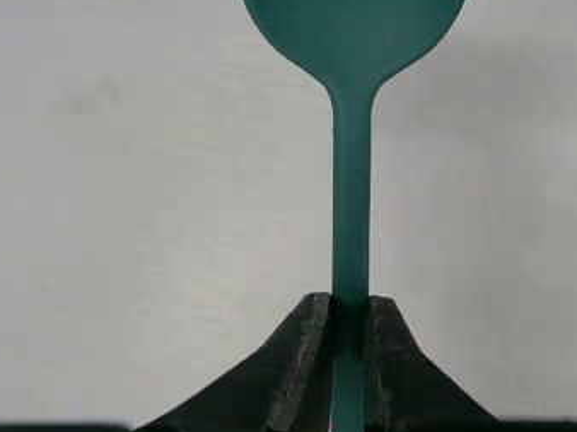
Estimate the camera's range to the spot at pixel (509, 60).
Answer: approx. 226 mm
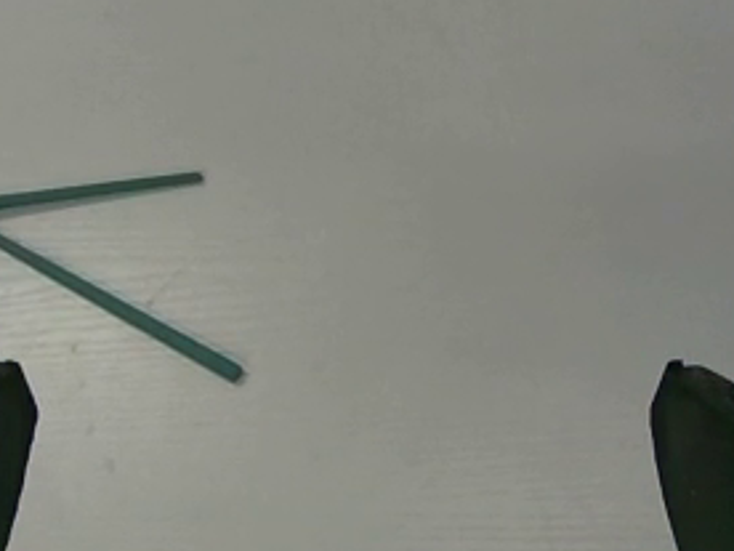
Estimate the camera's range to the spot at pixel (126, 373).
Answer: approx. 423 mm
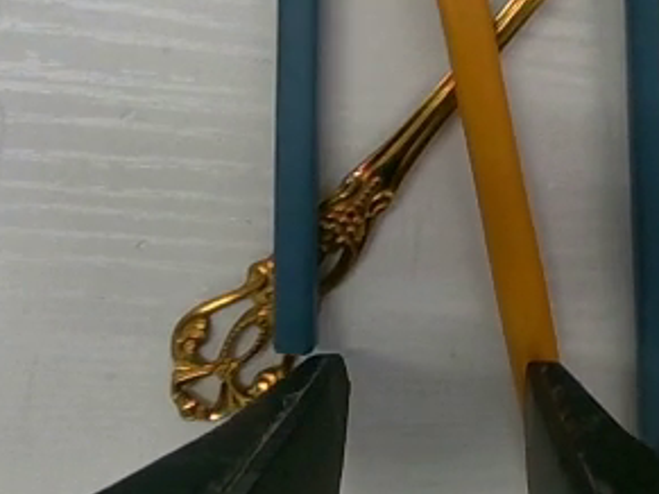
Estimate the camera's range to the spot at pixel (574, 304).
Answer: approx. 151 mm
